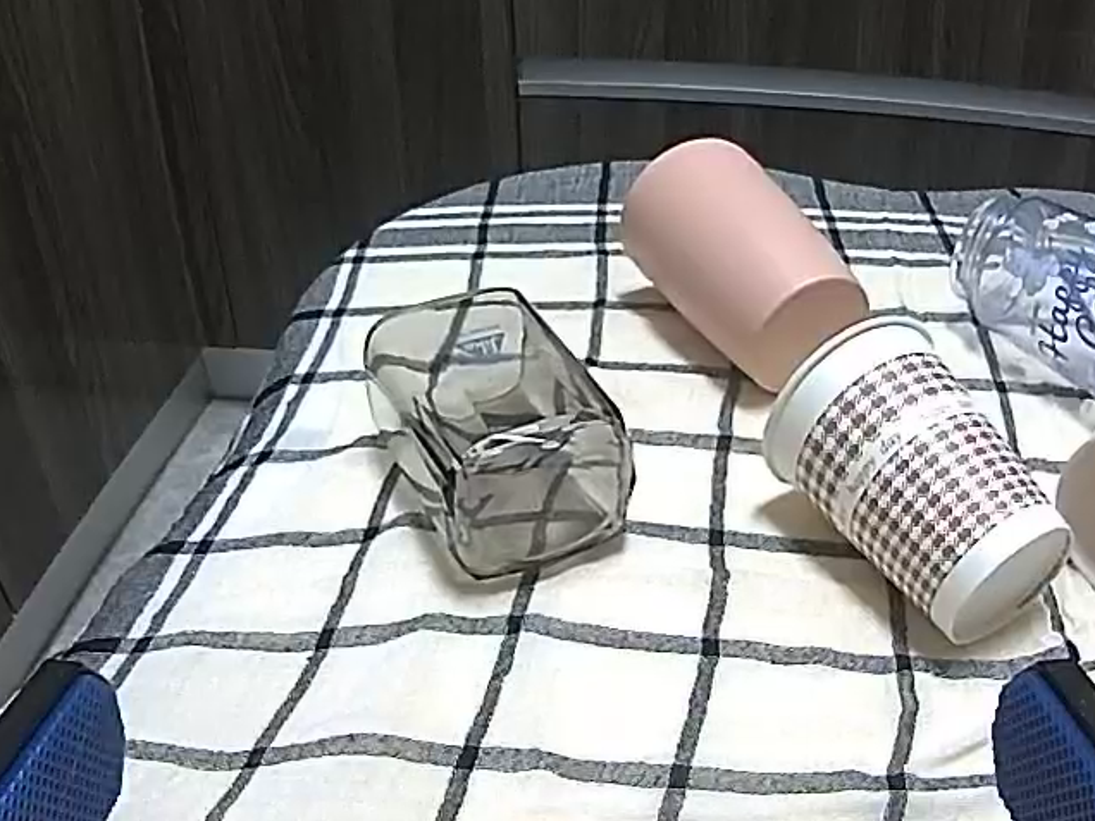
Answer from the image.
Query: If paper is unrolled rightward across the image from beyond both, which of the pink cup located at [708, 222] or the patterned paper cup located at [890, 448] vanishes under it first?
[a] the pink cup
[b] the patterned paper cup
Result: a
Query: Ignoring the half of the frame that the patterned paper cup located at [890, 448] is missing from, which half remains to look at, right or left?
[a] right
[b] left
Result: a
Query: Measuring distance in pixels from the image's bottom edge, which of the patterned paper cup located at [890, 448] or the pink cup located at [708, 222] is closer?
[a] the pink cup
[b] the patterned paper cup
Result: b
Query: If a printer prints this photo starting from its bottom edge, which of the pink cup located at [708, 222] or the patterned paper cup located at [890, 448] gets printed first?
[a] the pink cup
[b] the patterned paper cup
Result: b
